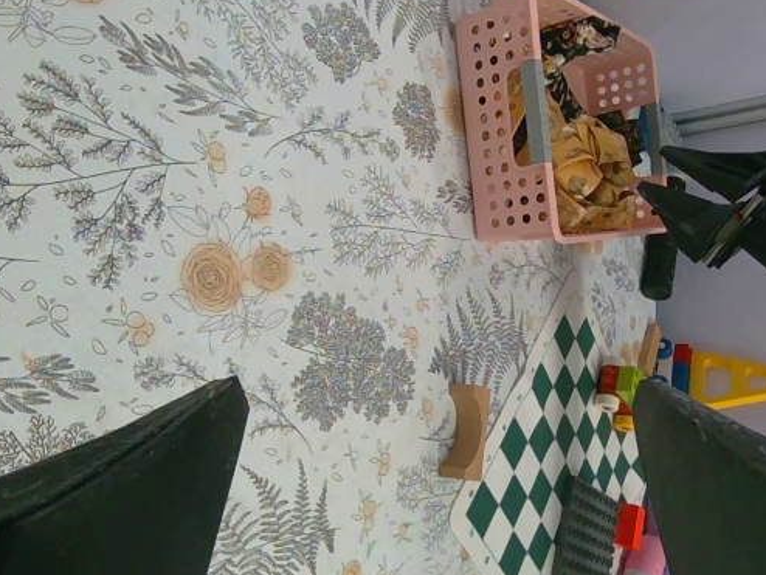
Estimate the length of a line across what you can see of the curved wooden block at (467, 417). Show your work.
Real size ≈ 7.4 cm
Opposite edges: (460, 477), (471, 385)
Size in pixels = √((471 − 460)² + (477 − 385)²) = 93 px
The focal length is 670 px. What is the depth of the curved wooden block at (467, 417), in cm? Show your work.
Depth = focal length × real size / size in pixels = 670 × 7.4 / 93 = 53.3 cm
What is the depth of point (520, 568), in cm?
62.6
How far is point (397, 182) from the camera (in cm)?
50.4
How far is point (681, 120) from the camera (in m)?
0.98
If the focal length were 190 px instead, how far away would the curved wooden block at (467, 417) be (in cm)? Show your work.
Depth = focal length × real size / size in pixels = 190 × 7.4 / 93 = 15.1 cm
